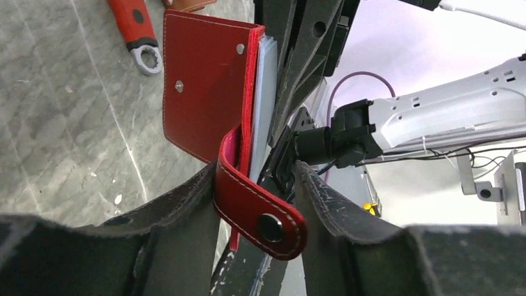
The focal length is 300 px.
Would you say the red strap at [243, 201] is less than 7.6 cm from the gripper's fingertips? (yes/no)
Yes

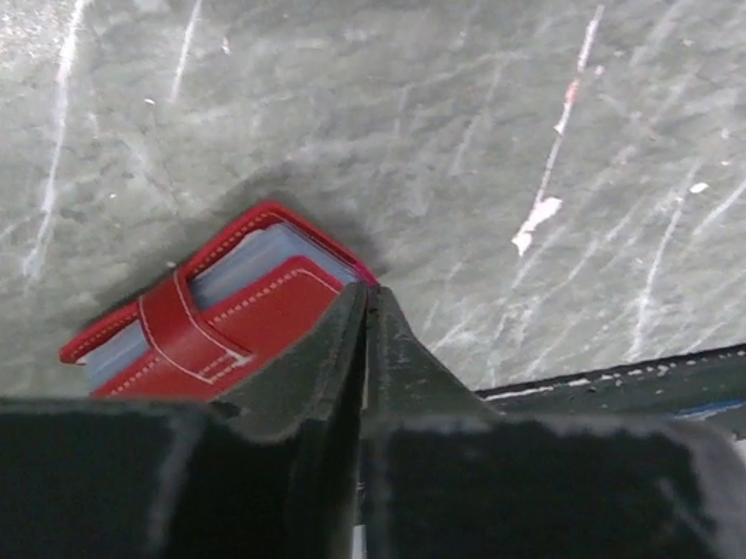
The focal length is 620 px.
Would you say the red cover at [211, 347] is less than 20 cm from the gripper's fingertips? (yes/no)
Yes

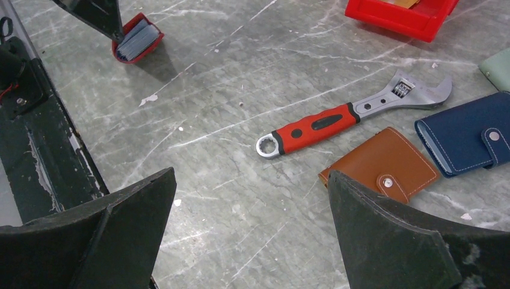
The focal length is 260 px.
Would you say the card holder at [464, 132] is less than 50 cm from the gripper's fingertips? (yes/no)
Yes

